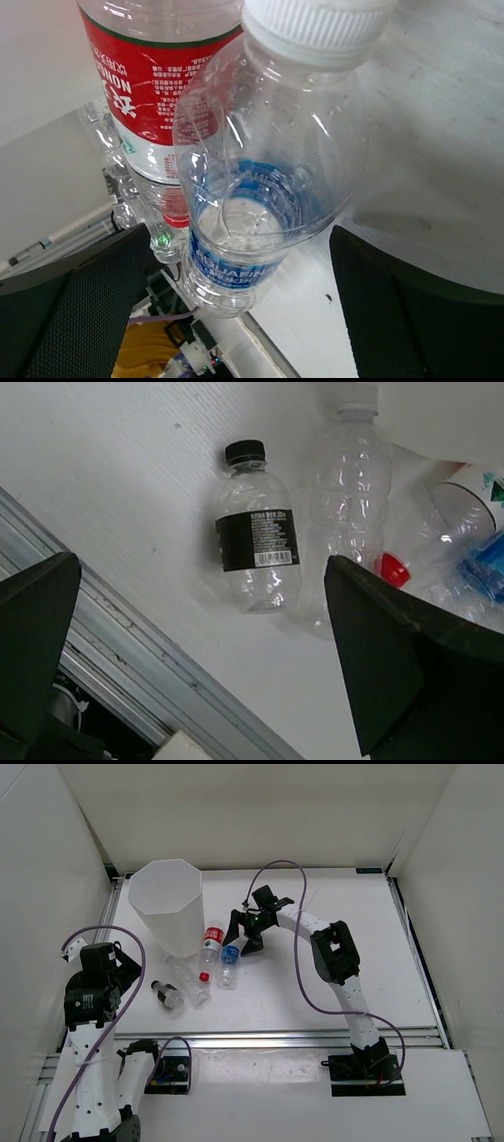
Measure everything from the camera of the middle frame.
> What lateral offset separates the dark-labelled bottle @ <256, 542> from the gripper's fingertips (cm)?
right: 3.4 cm
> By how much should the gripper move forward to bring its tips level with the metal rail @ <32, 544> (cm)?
about 12.1 cm
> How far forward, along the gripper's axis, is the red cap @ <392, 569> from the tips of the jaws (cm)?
about 12.2 cm
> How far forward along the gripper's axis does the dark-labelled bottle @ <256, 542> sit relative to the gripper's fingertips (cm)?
about 10.8 cm
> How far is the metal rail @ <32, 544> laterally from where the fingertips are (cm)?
left: 14.1 cm
